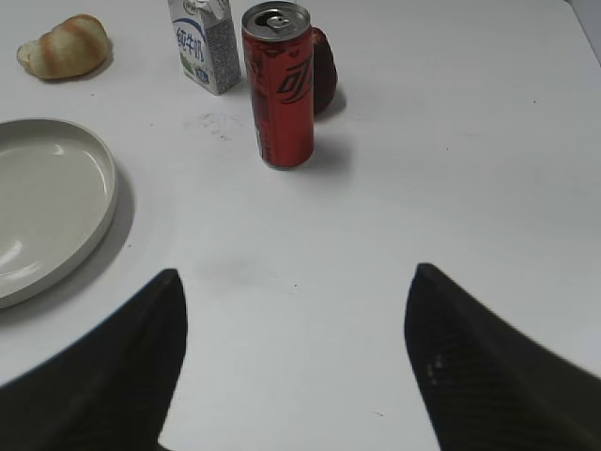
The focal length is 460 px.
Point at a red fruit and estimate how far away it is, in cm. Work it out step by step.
Location: (321, 70)
Edges: (325, 34), (326, 108)
Apparent span = √((326 - 325)² + (108 - 34)²) = 74 px
Physical span ≈ 7.2 cm
Depth = focal length · physical span / apparent span = 460 · 7.2 / 74 = 44.8 cm
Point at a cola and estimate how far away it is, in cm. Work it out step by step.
Location: (279, 85)
Edges: (250, 84), (313, 84)
Apparent span = 313 - 250 = 63 px
Physical span ≈ 5.2 cm
Depth = focal length · physical span / apparent span = 460 · 5.2 / 63 = 38.0 cm
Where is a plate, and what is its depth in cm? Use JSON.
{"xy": [56, 201], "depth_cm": 42.0}
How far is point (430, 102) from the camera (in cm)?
49.4
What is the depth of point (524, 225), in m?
0.393
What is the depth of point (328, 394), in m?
0.314
